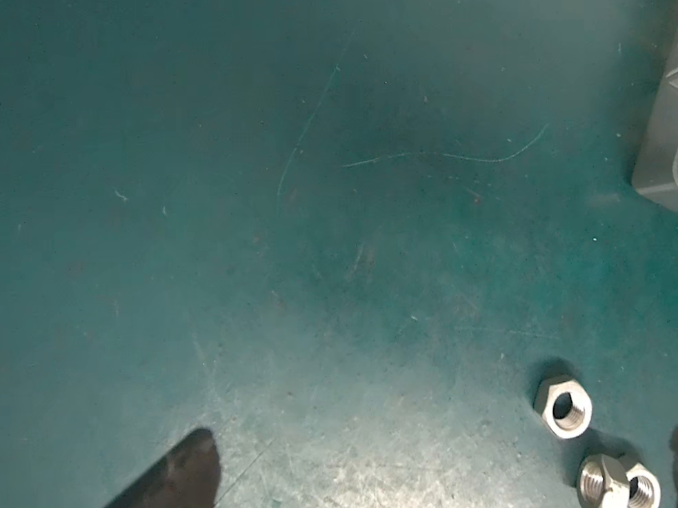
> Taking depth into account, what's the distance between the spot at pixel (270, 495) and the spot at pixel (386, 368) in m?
Around 0.067 m, point to point.
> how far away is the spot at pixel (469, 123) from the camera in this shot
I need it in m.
0.219 m or so.
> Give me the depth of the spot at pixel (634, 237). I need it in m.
The camera is 0.219 m from the spot at pixel (634, 237).
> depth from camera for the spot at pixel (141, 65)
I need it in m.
Somewhere near 0.220 m.
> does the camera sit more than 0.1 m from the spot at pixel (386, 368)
yes
